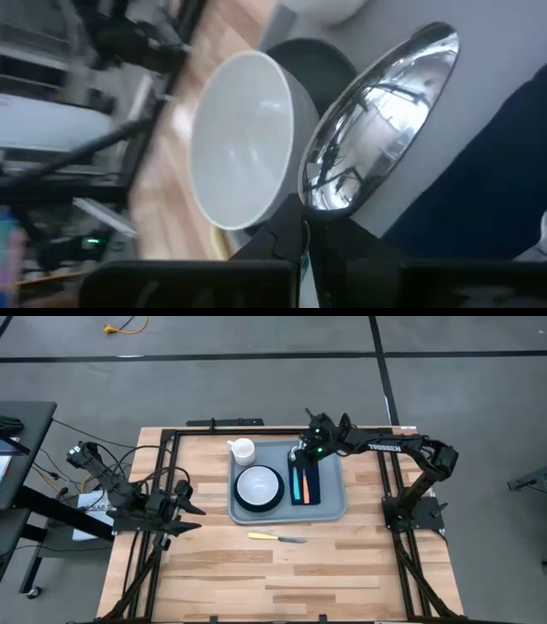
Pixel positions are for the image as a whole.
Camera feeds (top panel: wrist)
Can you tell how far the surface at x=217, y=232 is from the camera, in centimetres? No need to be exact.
about 36 cm

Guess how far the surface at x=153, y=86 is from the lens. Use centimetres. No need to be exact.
about 56 cm

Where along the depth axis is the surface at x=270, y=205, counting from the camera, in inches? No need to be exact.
about 7 in

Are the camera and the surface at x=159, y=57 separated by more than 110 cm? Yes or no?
no

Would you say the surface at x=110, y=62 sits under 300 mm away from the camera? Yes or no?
no

